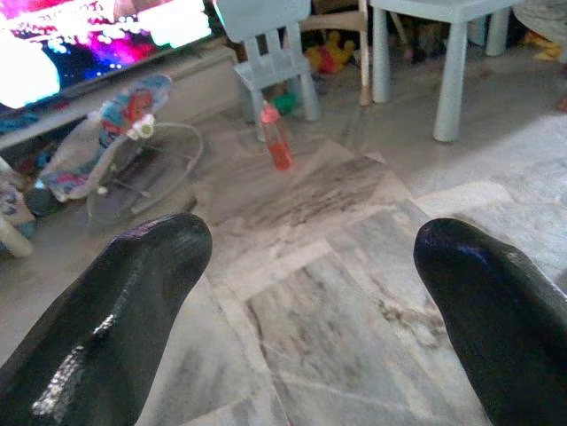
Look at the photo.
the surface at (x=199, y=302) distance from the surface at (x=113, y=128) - 95.7 cm.
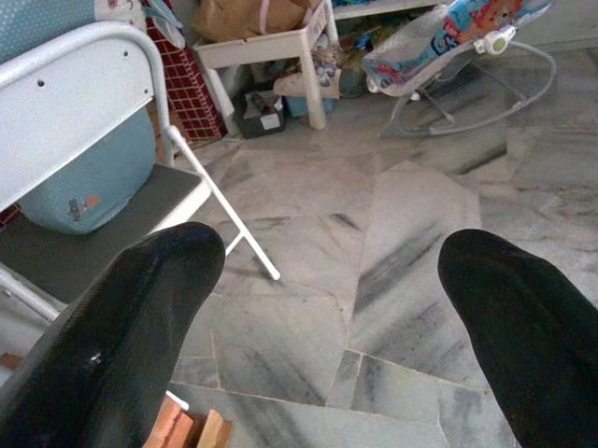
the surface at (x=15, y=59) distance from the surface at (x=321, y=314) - 77.1 cm.
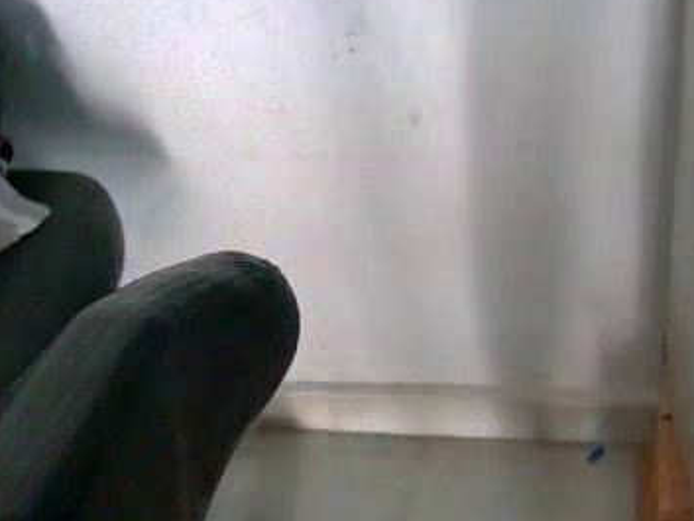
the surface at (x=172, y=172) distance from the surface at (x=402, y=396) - 36.2 cm.
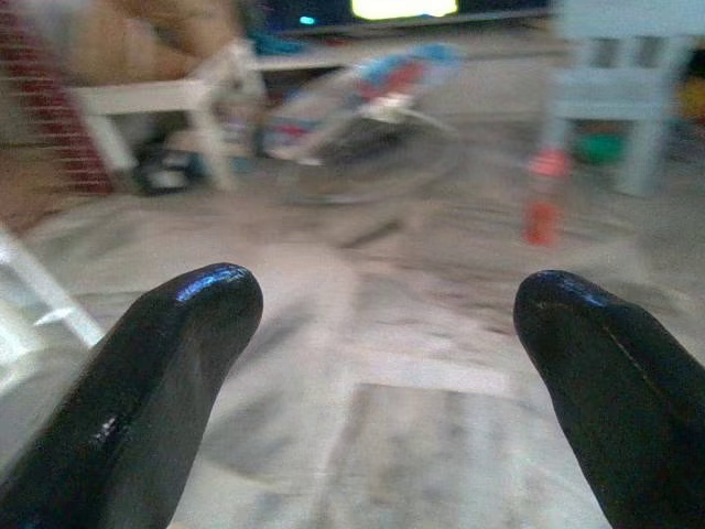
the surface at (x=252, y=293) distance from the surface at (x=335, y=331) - 97.4 cm.
